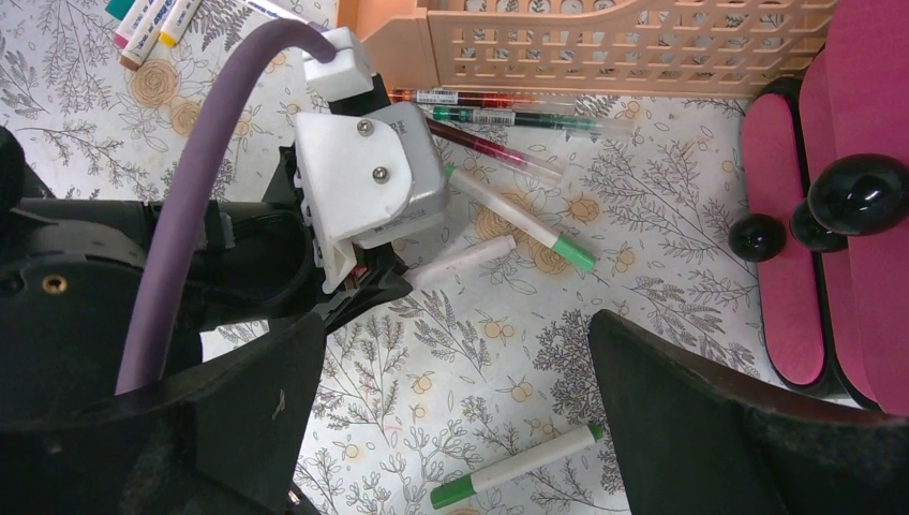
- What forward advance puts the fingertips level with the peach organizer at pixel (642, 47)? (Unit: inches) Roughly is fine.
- 8 inches
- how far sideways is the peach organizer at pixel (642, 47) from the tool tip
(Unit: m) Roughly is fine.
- 0.11 metres right
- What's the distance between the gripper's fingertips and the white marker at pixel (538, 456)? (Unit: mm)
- 199 millimetres
